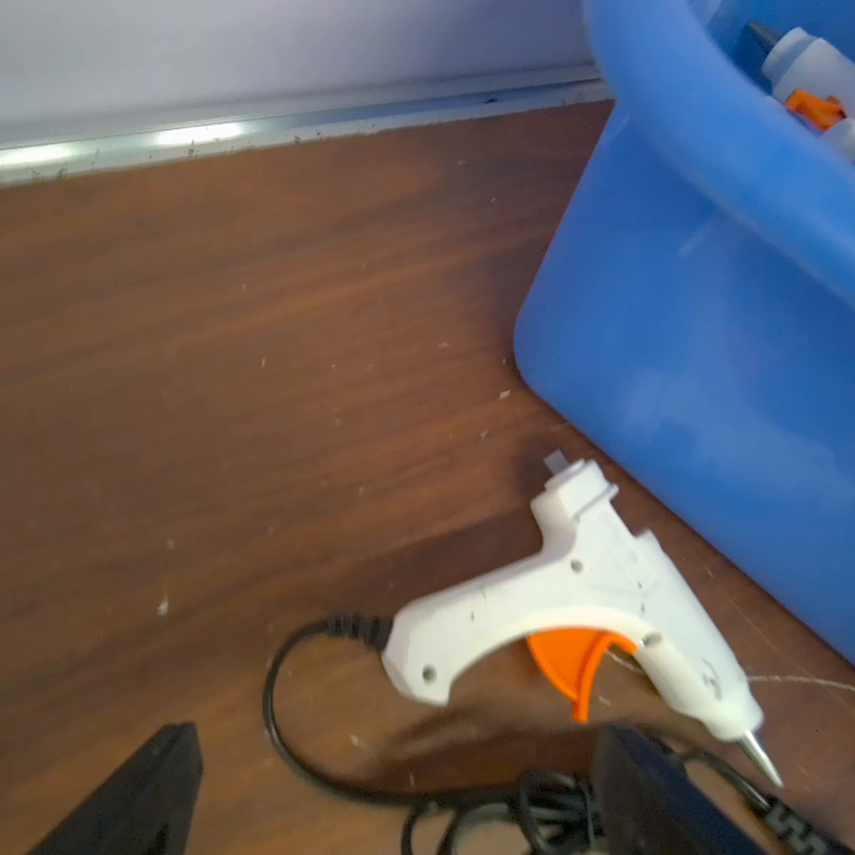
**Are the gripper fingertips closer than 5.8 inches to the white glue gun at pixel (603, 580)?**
yes

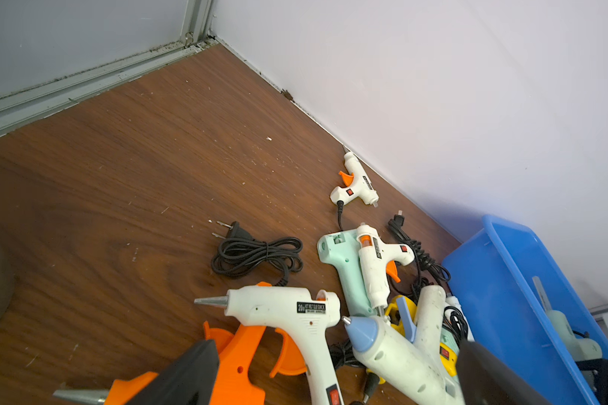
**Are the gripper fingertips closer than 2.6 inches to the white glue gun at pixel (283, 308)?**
no

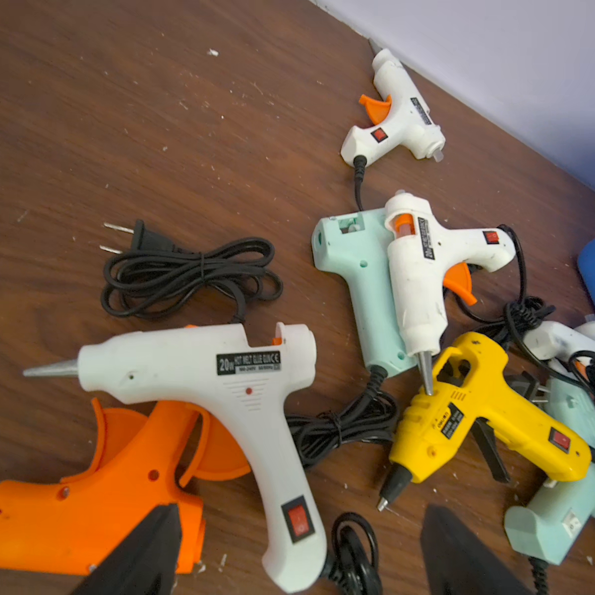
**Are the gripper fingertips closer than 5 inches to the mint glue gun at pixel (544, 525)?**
no

